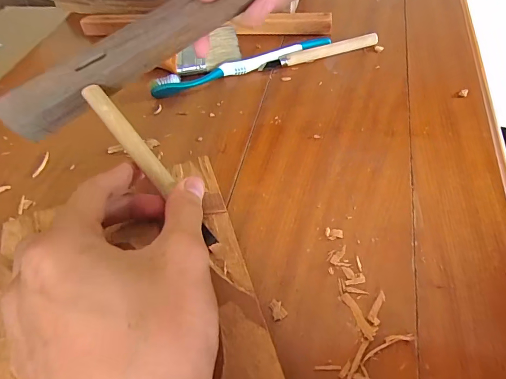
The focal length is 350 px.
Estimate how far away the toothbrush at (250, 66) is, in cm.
35.5
